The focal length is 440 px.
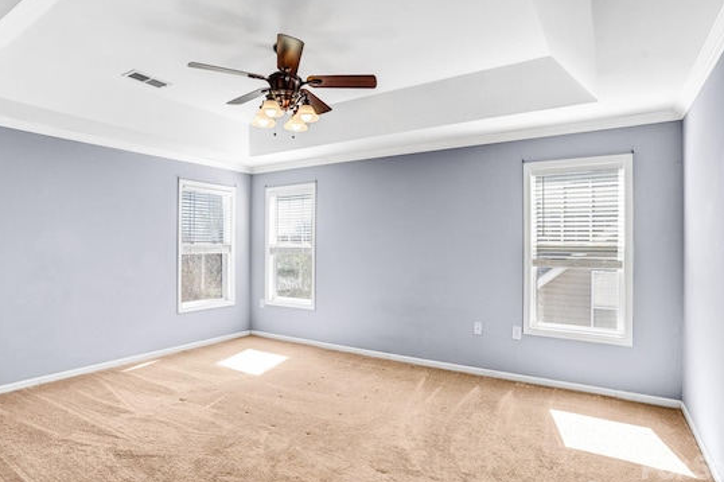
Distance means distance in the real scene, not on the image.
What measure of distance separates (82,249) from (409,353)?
3550 mm

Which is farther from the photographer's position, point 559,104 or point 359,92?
point 359,92

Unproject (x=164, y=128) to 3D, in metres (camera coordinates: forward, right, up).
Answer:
(4.39, -1.99, 1.13)

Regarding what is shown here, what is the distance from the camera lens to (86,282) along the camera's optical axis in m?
4.33

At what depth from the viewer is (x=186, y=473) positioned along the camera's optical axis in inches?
97.1

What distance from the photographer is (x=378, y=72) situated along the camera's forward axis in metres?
3.62

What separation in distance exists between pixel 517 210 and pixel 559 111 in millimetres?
1000

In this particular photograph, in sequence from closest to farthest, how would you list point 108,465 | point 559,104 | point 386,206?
point 108,465 → point 559,104 → point 386,206

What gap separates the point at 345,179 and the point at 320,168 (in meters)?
0.42

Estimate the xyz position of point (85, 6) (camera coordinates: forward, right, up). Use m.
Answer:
(2.59, -1.65, 1.40)

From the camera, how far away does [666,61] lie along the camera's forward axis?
2789 millimetres

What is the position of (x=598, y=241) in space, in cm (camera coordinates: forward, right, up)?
(393, 207, -1)

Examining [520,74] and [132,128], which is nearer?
[520,74]

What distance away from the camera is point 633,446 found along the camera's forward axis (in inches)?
114

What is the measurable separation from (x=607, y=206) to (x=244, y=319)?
462 cm

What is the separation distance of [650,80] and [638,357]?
222 cm

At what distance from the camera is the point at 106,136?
442 cm

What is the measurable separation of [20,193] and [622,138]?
209 inches

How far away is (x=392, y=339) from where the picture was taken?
500 centimetres

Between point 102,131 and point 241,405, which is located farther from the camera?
point 102,131

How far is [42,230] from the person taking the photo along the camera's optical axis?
400cm

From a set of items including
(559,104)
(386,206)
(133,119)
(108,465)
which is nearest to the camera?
(108,465)

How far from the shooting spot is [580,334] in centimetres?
397
